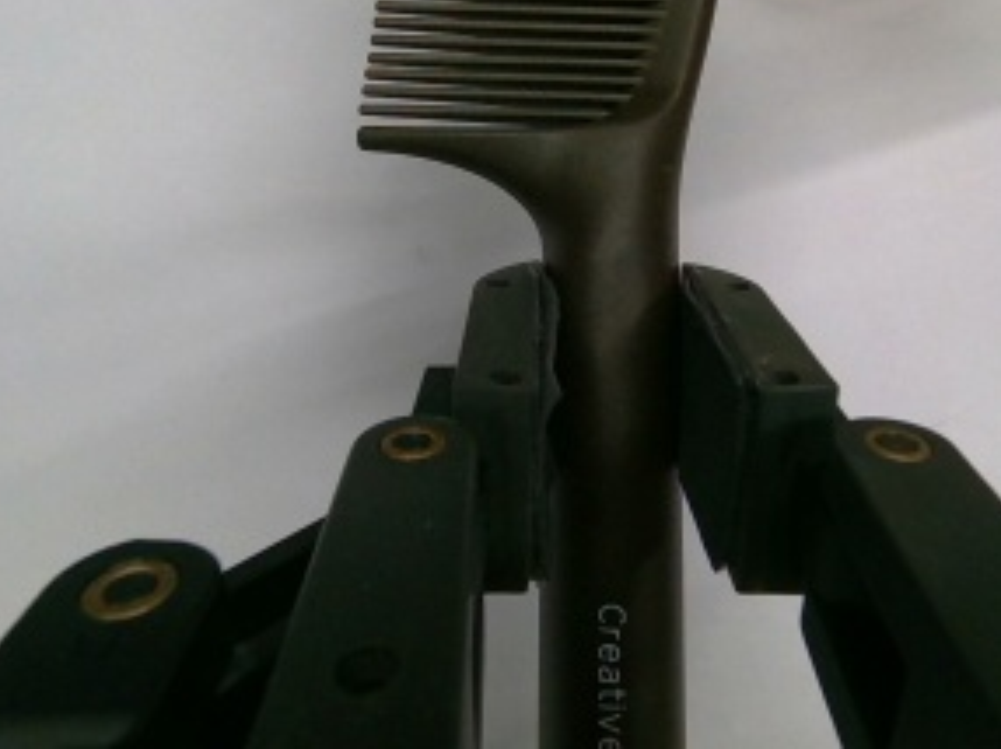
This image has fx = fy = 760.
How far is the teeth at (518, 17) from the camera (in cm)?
9.6
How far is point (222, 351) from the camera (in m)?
0.138
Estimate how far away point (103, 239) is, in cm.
14.0
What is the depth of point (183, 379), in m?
0.135
